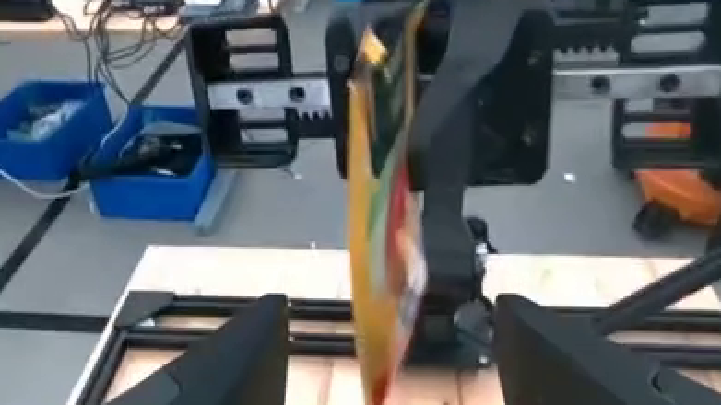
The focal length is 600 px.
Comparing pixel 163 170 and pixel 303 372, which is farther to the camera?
pixel 163 170

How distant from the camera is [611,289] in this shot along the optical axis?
767mm

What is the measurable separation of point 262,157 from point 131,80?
10.697 ft

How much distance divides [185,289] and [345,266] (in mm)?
213

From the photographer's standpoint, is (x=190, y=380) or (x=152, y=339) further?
(x=152, y=339)

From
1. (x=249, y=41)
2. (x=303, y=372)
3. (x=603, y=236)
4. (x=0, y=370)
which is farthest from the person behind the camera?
(x=603, y=236)

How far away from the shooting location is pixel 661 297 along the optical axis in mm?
605

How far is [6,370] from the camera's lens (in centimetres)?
171.5

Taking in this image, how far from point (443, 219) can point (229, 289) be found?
31.7cm

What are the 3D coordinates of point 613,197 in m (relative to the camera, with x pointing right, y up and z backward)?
(0.996, 0.016, -2.392)

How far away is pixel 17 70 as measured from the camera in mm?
3070

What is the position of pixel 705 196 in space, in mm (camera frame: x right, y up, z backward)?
(1168, 20, -2056)

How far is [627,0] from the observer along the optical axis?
0.195 m

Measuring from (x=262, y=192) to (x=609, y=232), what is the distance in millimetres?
1343

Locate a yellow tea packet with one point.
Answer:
[378,234]

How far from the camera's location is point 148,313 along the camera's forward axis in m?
0.714

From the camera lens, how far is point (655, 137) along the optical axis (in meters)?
0.211

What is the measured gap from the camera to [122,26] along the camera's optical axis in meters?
1.797
